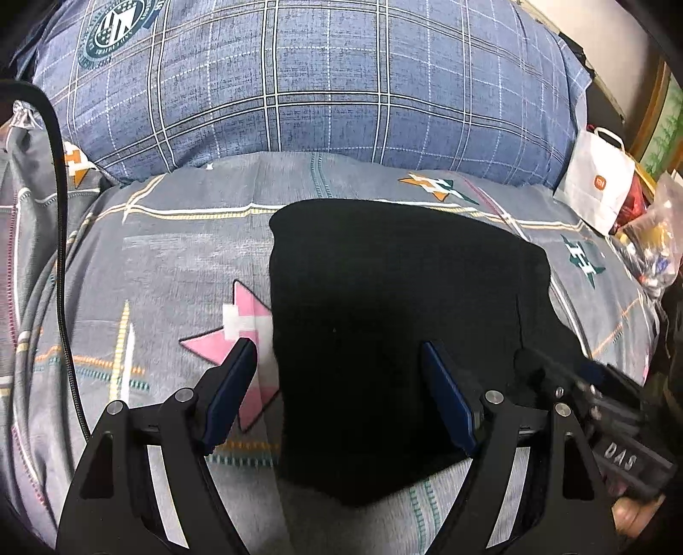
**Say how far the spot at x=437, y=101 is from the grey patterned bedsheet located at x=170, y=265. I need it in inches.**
Roughly 16.5 inches.

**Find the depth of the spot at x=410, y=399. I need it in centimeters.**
Roughly 10.0 centimeters.

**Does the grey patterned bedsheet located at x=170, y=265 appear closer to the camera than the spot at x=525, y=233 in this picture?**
Yep.

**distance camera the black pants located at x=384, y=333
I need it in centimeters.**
Roughly 11.5 centimeters.

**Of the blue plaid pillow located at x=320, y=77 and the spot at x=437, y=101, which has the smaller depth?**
The blue plaid pillow located at x=320, y=77.

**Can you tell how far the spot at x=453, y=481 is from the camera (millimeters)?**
Roughly 111 millimeters.

